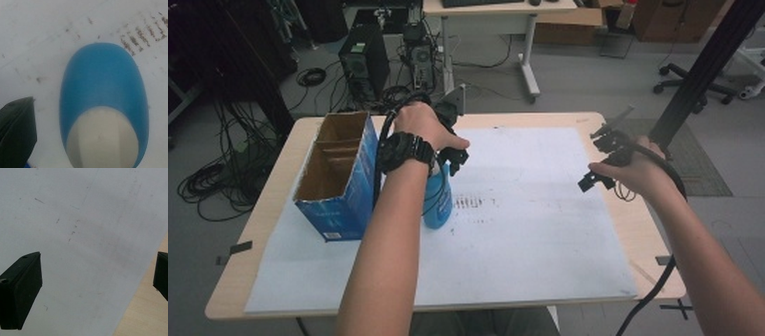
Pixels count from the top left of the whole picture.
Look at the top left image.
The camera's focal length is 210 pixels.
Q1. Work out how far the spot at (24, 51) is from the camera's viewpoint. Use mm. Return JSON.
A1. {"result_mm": 284}

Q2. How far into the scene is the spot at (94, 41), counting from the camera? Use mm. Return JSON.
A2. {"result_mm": 271}

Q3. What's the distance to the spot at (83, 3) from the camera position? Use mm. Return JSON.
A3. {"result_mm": 267}

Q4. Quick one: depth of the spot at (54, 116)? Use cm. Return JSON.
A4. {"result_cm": 29.0}

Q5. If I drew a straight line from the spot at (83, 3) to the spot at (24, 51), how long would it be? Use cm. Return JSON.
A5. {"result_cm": 10.0}

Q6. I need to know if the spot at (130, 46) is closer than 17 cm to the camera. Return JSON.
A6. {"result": false}

